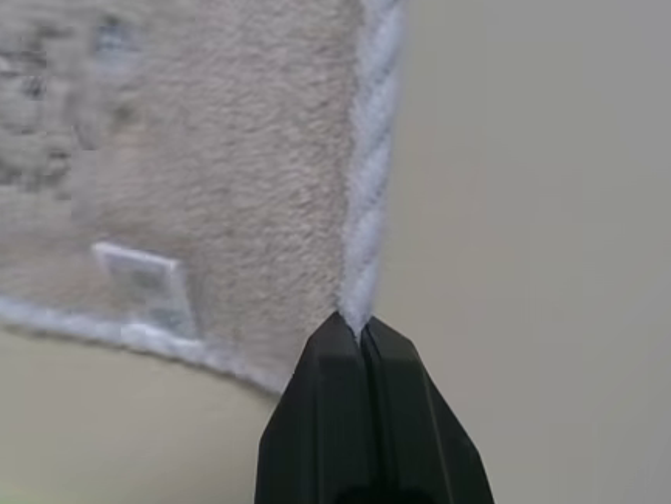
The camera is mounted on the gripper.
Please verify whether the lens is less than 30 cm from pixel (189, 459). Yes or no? yes
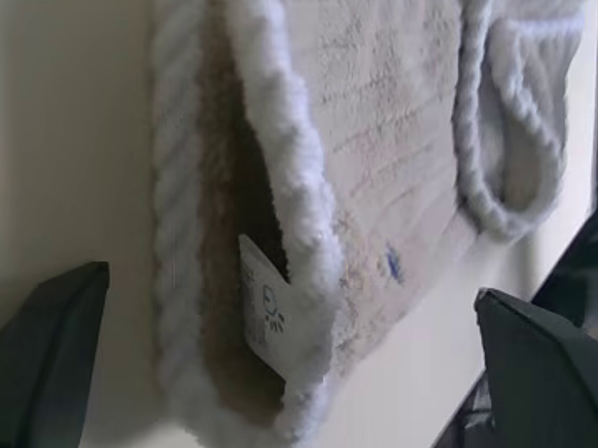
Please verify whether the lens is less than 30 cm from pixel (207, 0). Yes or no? yes
